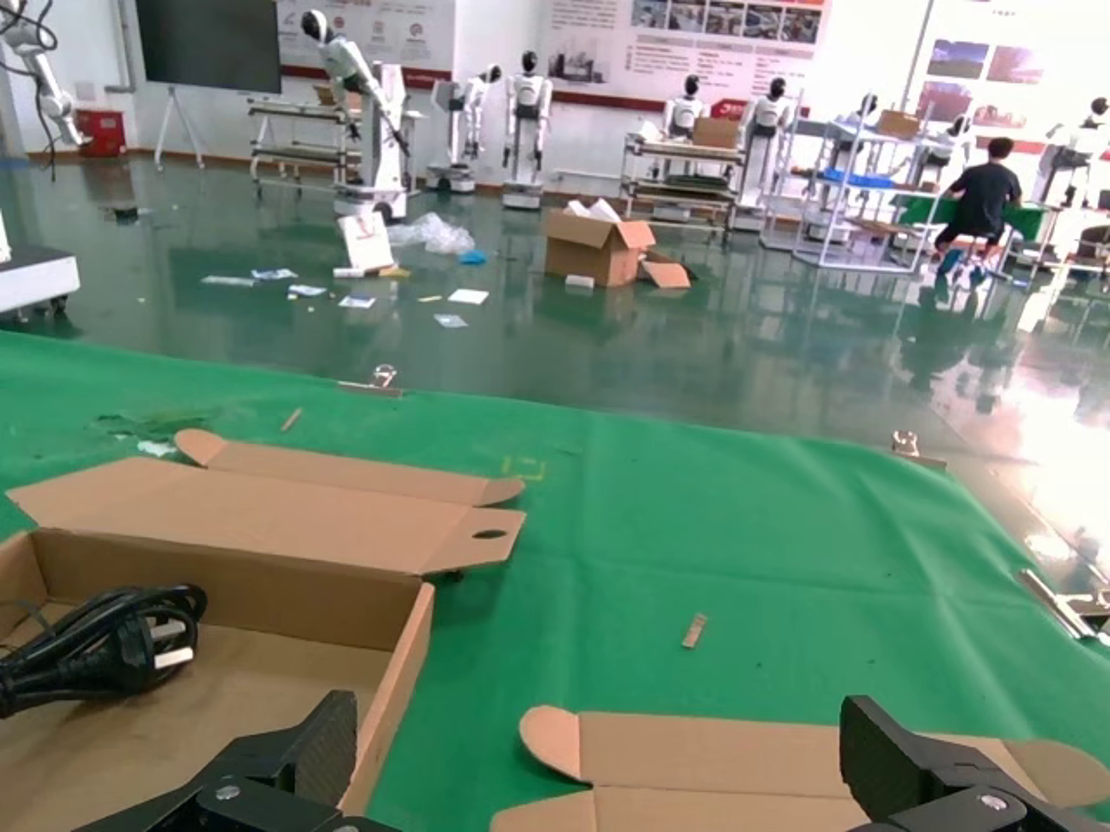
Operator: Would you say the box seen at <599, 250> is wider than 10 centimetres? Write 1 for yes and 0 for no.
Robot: 1
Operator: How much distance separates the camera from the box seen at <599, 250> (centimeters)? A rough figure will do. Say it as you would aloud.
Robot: Three hundred ninety-nine centimetres.
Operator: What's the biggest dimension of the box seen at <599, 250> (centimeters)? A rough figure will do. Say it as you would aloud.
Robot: Fifty-six centimetres.
